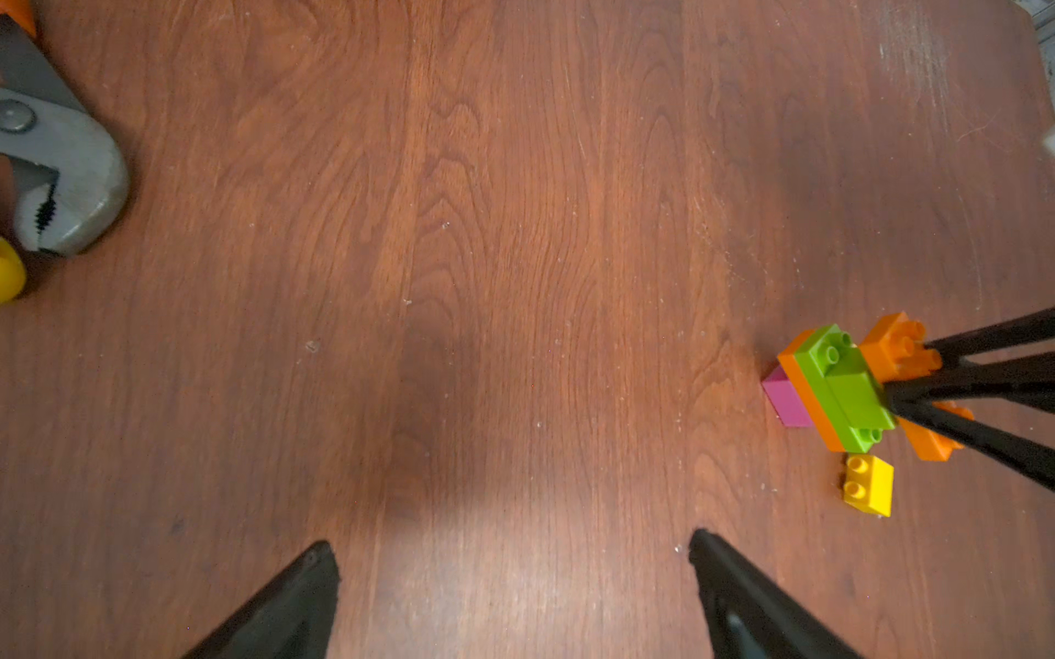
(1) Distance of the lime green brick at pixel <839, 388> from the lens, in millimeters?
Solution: It's about 215 millimeters away.
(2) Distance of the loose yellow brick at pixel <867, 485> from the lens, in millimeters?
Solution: It's about 241 millimeters away.
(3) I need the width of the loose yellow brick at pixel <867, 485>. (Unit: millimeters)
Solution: roughly 33 millimeters
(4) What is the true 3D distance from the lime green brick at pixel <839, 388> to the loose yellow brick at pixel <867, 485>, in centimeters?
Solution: Close to 7.9 centimeters.
